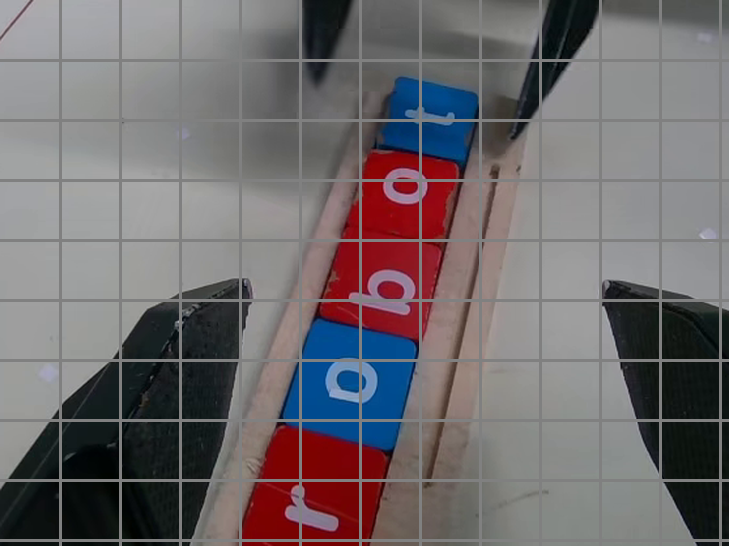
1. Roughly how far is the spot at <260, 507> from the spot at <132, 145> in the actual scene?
14.1 cm
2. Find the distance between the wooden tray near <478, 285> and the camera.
15.9 cm
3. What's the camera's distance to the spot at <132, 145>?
19.5 cm
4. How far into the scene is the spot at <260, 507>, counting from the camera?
12.5 cm
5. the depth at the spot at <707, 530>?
6.9 cm
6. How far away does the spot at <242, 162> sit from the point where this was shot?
18.8 cm
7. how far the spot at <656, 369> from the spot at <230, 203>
14.1 cm
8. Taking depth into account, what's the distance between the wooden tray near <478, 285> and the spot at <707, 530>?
9.6 cm
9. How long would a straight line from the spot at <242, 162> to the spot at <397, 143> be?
5.7 cm
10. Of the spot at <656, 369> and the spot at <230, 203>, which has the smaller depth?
the spot at <656, 369>
